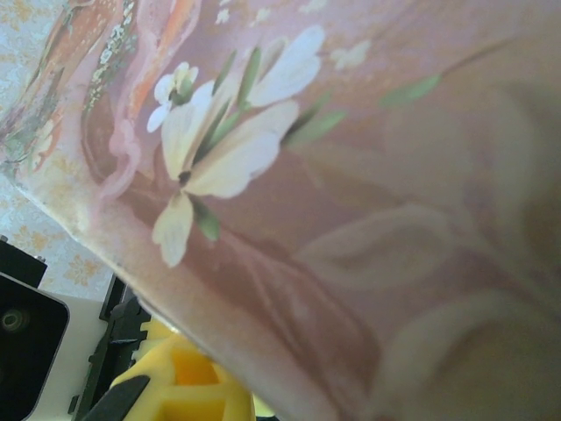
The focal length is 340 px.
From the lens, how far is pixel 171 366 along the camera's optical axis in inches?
2.63

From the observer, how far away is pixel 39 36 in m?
0.538

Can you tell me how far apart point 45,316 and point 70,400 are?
0.040 metres

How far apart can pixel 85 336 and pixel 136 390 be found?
110 millimetres

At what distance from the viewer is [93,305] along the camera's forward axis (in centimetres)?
15.6

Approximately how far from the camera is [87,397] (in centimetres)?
13.6

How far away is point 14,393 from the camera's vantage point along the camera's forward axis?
0.379ft

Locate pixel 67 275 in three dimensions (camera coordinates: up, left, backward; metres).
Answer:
(-0.121, 0.385, -0.605)

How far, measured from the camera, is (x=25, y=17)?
1.720 ft

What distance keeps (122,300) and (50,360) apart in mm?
47

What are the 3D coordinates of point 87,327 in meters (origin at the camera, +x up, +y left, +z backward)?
(-0.052, 0.086, -0.149)

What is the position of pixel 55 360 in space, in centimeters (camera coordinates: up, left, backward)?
(-6.0, 9.0, -13.4)

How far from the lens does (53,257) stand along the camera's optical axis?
1.928 feet

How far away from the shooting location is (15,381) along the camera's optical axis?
0.116 metres

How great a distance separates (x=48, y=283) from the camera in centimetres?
58.6

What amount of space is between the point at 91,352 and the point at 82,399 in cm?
1.9

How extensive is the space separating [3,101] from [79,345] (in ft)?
1.814

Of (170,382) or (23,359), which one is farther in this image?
(23,359)

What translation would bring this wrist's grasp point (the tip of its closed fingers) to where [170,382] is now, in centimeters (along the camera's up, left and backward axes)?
(0.4, 2.1, 3.2)

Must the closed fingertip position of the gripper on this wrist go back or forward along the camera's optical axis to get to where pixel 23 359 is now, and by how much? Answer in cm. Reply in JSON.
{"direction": "forward", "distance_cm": 2.4}

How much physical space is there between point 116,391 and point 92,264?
662 mm
